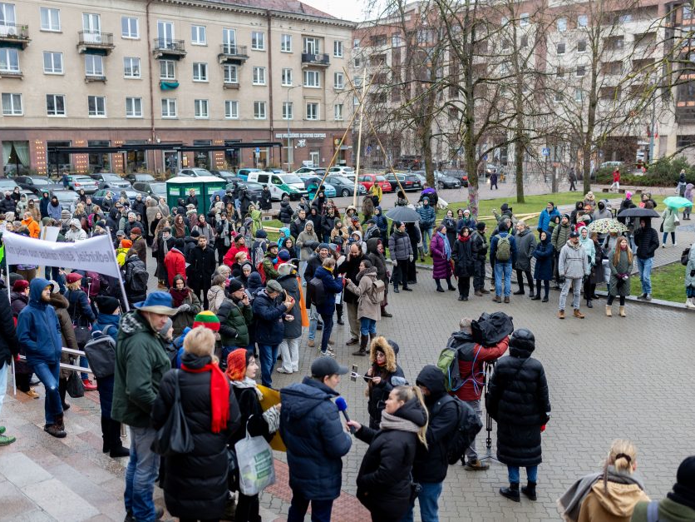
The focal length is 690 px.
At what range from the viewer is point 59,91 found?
167ft

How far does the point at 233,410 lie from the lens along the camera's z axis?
509 cm

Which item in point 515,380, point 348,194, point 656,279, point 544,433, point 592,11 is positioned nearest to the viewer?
point 515,380

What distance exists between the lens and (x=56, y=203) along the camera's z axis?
22.9 meters

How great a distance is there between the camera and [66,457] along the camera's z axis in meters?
7.01

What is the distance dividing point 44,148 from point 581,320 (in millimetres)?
46339

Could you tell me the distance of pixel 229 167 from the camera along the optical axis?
60.0 metres

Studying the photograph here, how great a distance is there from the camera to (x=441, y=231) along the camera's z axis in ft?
53.3

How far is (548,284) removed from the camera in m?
15.8

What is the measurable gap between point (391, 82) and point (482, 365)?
1919 cm

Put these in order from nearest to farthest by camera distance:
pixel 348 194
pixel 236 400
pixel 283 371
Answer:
pixel 236 400
pixel 283 371
pixel 348 194

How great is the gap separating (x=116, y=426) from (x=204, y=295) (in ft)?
28.3

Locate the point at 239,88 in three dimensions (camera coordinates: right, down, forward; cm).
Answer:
(-935, -1494, 6009)

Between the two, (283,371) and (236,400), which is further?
(283,371)

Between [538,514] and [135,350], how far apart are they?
13.7 ft

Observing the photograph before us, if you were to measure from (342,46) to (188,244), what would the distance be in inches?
2169

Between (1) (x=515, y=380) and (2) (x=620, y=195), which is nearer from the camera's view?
(1) (x=515, y=380)

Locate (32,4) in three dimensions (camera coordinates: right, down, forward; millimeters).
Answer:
(-22112, -17994, 48314)

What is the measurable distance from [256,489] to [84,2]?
173ft

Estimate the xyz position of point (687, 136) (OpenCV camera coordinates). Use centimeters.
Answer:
(2897, -1064, 5989)

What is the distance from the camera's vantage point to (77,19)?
50583 mm

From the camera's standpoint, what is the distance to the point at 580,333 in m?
13.5
